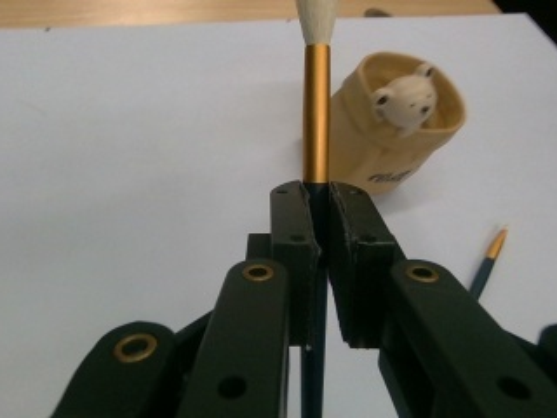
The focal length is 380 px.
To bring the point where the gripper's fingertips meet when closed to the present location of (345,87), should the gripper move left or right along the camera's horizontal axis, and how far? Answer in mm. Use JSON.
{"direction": "right", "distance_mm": 31}

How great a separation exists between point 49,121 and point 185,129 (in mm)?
81

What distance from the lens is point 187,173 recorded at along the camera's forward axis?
0.795 ft

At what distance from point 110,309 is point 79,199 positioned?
0.217 feet

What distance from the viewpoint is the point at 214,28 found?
1.030 ft

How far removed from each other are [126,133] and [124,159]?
0.02 m

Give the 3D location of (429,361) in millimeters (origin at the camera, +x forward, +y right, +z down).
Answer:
(57, 23, 23)

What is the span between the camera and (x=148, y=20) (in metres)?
0.32

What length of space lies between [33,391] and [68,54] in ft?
0.69

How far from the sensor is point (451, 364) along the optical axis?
0.05 m

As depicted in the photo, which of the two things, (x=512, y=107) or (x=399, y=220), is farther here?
(x=512, y=107)

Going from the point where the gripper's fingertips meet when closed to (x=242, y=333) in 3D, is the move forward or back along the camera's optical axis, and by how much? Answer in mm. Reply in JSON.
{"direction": "back", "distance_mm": 53}

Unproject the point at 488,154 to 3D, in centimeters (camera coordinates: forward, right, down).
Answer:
(35.3, 19.7, -5.1)

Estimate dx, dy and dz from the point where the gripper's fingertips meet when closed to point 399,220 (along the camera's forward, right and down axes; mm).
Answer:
(168, 80, 6)

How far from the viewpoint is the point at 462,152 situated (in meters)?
0.34

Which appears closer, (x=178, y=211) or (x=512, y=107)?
(x=178, y=211)

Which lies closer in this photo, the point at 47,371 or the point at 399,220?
the point at 47,371

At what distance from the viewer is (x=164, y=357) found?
5.5 cm

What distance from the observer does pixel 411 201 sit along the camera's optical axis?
29.2cm

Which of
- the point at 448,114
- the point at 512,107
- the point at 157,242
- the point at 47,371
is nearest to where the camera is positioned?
the point at 47,371

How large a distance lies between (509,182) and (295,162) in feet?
0.69

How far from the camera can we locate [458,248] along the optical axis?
0.29 m

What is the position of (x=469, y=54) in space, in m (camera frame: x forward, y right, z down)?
(0.429, 0.218, -0.176)

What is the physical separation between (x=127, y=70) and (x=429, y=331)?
272 millimetres

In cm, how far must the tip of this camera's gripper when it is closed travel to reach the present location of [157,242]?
13.1

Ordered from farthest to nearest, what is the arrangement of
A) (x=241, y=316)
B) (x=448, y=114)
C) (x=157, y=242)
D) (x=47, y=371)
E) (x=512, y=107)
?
(x=512, y=107) > (x=448, y=114) > (x=157, y=242) > (x=47, y=371) > (x=241, y=316)

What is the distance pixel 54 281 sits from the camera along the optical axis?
18.9cm
